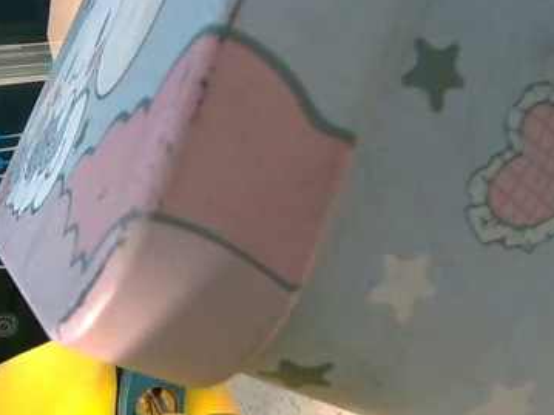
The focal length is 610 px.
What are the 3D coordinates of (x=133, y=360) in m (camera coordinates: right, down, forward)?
(-0.015, 0.016, 0.061)

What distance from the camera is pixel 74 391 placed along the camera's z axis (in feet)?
0.359

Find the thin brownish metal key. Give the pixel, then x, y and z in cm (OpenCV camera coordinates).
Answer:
[153, 401], at (-2.3, 3.7, 11.1)

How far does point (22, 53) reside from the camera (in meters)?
0.792

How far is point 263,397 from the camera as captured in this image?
0.338 m

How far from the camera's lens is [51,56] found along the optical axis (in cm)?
81.0

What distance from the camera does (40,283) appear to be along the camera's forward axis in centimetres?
7.5

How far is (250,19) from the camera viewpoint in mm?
55

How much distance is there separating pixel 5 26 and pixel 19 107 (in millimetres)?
108

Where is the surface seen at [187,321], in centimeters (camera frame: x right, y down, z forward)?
(-0.9, 1.1, 5.9)

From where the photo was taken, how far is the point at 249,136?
56mm

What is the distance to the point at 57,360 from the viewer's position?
0.380 feet
